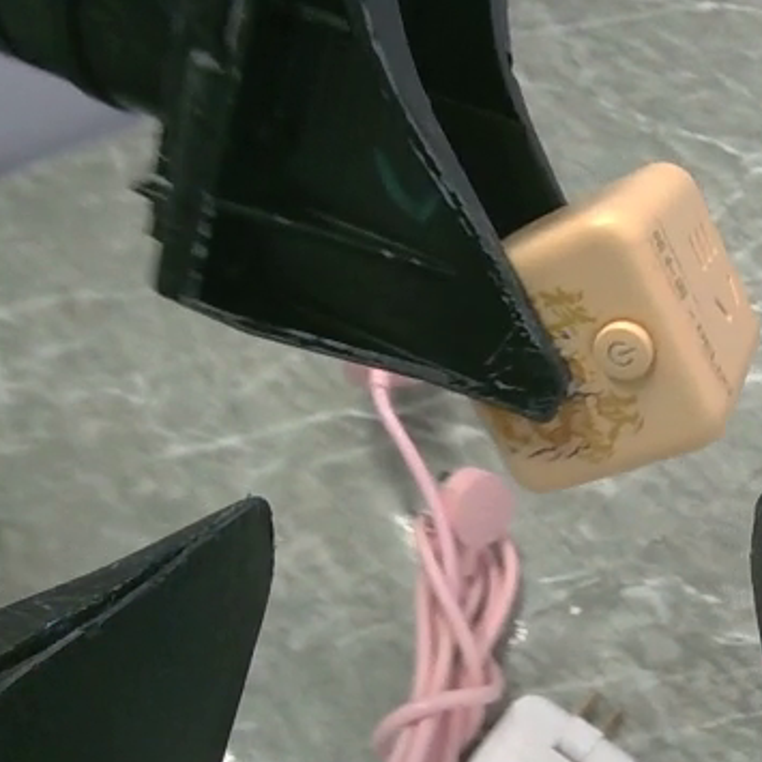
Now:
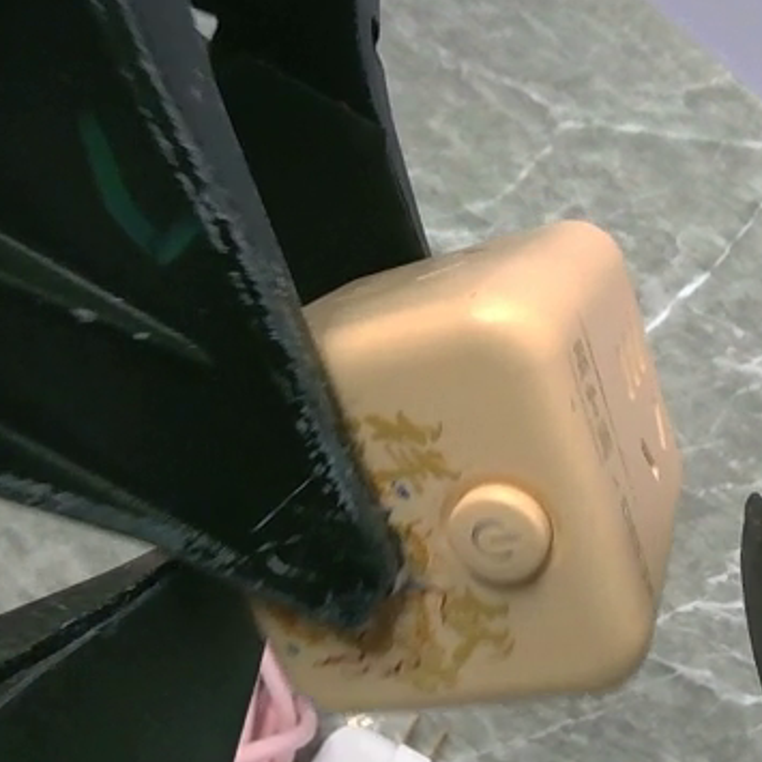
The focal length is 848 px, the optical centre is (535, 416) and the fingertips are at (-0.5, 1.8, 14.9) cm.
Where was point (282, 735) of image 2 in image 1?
[474, 689]
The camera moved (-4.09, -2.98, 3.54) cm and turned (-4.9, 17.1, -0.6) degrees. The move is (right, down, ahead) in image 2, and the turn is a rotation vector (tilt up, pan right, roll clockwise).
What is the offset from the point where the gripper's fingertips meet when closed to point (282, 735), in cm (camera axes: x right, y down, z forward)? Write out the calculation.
Same point in image 1: (474, 689)
Lens distortion: small
With the camera's turn undone = (474, 689) rotated by (4.9, -17.1, 0.6) degrees = (208, 624)
Disparity in y = 624 − 735 = -111 px
Pixels from centre = 624 − 416 = 208 px
Depth = (focal length × move down − pixels from centre × move ahead) / disparity = (848 × (-2.98) − 208 × 3.54) / (-111) = (-2527.04 − 736.32) / (-111) = -3263.36 / (-111) = 29.4 cm
Right of the camera = (x − centre x) × depth / focal length = (282 − 535) × 29.4 / 848 = -8.8 cm
Down from the camera = (y − centre y) × depth / focal length = (735 − 416) × 29.4 / 848 = 11.1 cm
From the fingertips = (right, down, depth) − fingertips = (-8.8, 11.1, 29.4) − (-0.5, 1.8, 14.9) = (-8.3, 9.3, 14.5) cm
Between the fingers? no
